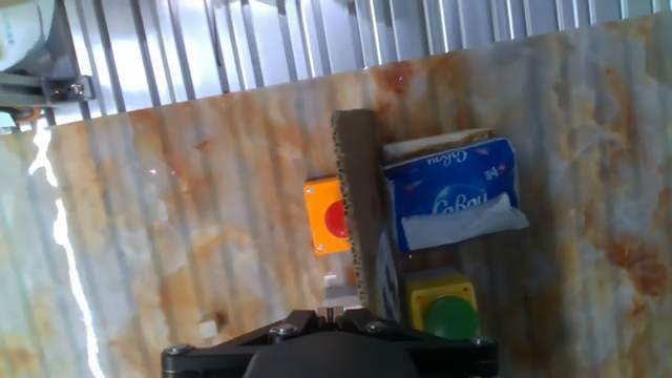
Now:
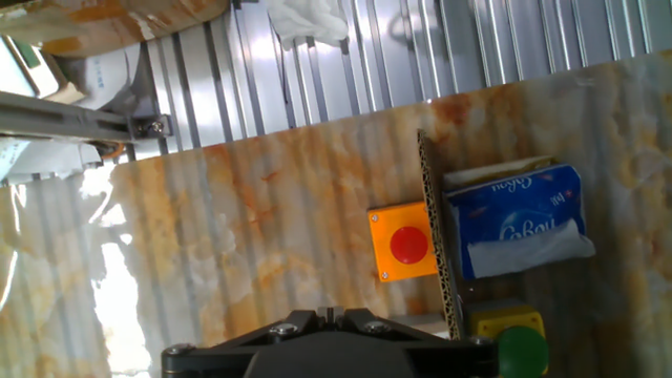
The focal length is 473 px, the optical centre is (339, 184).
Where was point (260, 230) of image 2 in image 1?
[194, 201]
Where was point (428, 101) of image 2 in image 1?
[369, 68]
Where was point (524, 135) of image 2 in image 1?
[465, 106]
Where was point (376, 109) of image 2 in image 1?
[315, 75]
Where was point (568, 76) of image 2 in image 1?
[512, 45]
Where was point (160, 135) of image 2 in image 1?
[80, 99]
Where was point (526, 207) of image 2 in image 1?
[460, 181]
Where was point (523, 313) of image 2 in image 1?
[456, 283]
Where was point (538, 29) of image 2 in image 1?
out of view
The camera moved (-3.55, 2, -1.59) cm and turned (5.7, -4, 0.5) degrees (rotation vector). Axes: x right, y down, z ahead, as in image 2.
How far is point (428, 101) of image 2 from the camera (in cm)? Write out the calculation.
Match in image 1: (369, 68)
Lens distortion: small
Corrected for the turn = (369, 68) rotated by (-5.7, 4, -0.5) degrees = (401, 116)
Shift in x = 401 - 428 = -27 px
Pixels from centre = 401 - 339 = 62 px
Depth = (focal length * move right - pixels from centre * move ahead) / shift = (473 * (-3.55) - 62 * (-1.59)) / (-27) = (-1679.15 - (-98.58)) / (-27) = -1580.57 / (-27) = 58.5 cm
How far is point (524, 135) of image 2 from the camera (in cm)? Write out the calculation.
Match in image 1: (465, 106)
Lens distortion: small
Corrected for the turn = (465, 106) rotated by (-5.7, 4, -0.5) degrees = (499, 151)
Shift in x = 499 - 524 = -25 px
Pixels from centre = 499 - 339 = 160 px
Depth = (focal length * move right - pixels from centre * move ahead) / shift = (473 * (-3.55) - 160 * (-1.59)) / (-25) = (-1679.15 - (-254.4)) / (-25) = -1424.75 / (-25) = 57.0 cm
